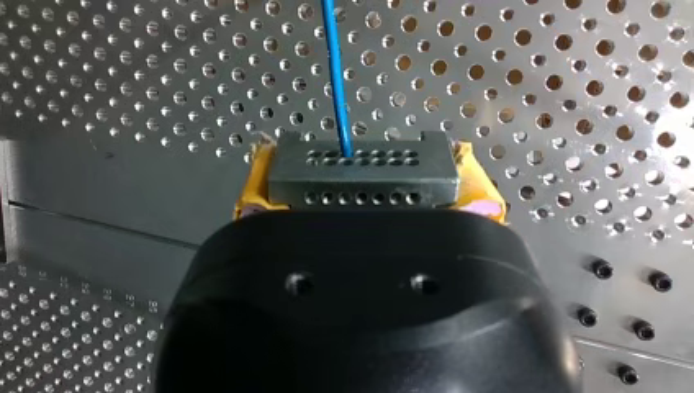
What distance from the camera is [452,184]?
0.110 metres

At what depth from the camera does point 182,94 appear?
31.8cm

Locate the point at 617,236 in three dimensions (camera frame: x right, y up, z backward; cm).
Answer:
(14.8, -1.9, -26.9)

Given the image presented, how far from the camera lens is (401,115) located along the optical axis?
28.2 centimetres

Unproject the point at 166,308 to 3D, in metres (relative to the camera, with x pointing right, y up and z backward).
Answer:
(-0.133, -0.079, -0.365)

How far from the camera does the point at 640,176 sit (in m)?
0.258

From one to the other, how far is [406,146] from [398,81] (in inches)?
6.55

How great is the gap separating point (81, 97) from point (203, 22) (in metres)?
0.108

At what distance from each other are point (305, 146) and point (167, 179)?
0.240 metres

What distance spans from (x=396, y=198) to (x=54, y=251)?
356 mm

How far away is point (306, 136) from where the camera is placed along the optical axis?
11.84 inches

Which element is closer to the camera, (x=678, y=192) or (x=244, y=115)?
(x=678, y=192)

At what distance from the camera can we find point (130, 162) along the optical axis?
339mm

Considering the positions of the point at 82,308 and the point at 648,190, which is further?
the point at 82,308

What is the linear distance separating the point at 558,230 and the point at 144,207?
0.271 meters

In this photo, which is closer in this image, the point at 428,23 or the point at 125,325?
the point at 428,23

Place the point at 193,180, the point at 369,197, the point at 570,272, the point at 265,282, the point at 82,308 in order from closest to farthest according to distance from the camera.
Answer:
the point at 265,282 < the point at 369,197 < the point at 570,272 < the point at 193,180 < the point at 82,308

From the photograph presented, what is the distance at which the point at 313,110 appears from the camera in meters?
0.295

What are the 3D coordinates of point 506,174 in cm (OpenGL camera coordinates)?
(9.0, 1.5, -27.6)

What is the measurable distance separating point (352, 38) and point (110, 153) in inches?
7.39

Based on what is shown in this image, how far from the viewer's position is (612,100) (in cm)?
25.2

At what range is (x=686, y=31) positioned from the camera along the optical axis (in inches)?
9.29

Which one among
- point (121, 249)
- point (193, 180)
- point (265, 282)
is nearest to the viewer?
point (265, 282)
